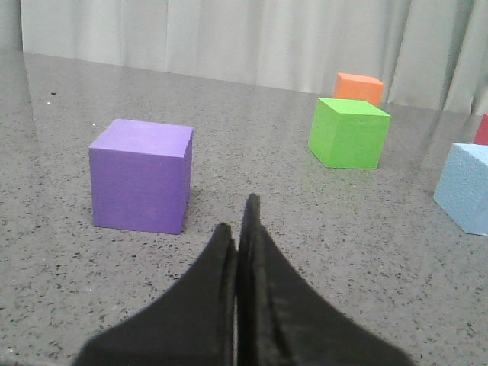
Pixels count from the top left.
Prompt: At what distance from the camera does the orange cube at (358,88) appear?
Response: approximately 575 millimetres

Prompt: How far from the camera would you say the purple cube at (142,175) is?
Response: approximately 244 millimetres

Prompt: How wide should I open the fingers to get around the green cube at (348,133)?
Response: approximately 82 millimetres

